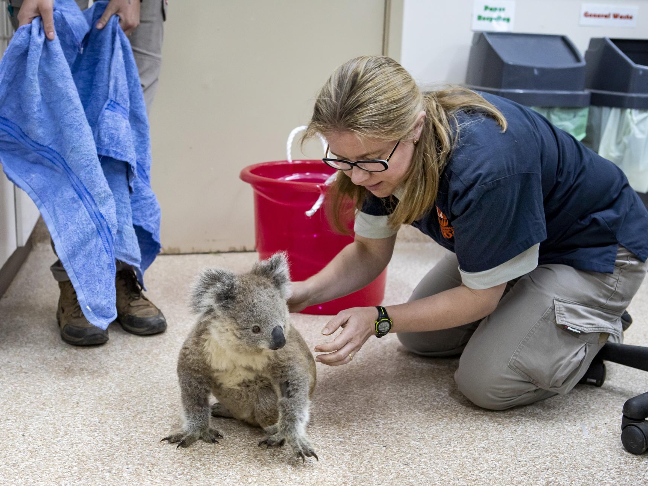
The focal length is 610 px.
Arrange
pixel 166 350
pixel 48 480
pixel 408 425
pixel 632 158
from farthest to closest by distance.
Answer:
pixel 632 158, pixel 166 350, pixel 408 425, pixel 48 480

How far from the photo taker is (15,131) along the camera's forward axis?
1807mm

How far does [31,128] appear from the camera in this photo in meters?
1.79

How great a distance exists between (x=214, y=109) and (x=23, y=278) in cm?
115

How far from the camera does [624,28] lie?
10.8 feet

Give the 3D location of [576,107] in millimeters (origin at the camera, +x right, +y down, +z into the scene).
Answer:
(1158, -624, 2816)

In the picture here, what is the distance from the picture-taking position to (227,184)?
3.01 metres

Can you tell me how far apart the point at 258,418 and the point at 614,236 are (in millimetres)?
1077

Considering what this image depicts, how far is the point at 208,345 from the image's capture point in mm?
1385

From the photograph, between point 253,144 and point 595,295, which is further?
point 253,144

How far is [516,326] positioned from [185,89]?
75.1 inches

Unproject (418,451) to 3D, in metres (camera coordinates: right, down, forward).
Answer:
(0.23, 0.51, 1.50)

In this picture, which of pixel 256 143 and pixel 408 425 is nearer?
pixel 408 425

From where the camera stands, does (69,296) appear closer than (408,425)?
No

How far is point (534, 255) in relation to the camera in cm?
150

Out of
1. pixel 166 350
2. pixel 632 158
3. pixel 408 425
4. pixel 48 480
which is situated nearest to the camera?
pixel 48 480

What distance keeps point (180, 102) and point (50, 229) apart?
4.06 ft

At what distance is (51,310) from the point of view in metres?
2.27

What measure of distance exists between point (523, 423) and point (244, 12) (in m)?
2.13

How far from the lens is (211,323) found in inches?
53.7

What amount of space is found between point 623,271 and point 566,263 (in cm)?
15

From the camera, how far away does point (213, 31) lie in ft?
9.18

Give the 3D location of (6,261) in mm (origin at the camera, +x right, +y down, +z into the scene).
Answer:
(-1271, 74, 2398)
